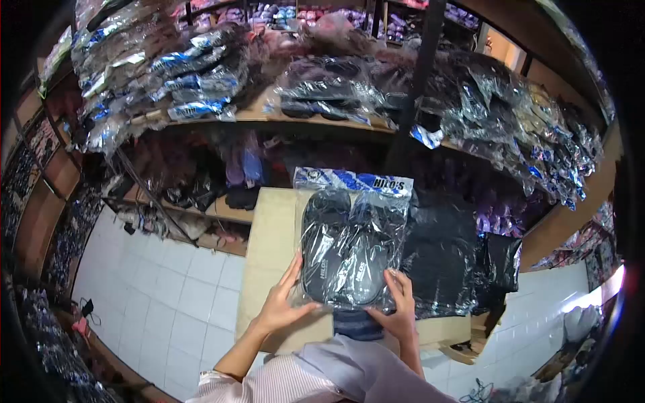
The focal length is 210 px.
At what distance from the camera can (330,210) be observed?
0.387 metres

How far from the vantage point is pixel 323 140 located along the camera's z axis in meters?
0.941

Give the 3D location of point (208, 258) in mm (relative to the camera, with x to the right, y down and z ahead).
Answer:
(-806, 389, 1396)

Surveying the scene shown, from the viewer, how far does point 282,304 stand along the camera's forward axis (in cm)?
31.6

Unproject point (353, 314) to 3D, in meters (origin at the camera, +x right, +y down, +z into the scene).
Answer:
(0.097, 0.262, 0.452)

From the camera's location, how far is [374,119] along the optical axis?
0.491m

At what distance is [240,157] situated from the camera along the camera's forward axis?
0.929m

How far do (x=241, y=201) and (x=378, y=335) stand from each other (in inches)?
31.75

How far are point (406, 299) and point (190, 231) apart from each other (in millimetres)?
1477

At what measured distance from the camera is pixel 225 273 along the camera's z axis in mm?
1350

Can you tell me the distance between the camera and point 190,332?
1.064 metres

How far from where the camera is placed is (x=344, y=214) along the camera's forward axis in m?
0.388

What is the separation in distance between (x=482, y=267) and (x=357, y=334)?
0.721 meters

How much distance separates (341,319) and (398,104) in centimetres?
53.0

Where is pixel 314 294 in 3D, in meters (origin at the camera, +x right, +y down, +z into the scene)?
(0.000, 0.149, 0.335)

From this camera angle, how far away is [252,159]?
91.4cm
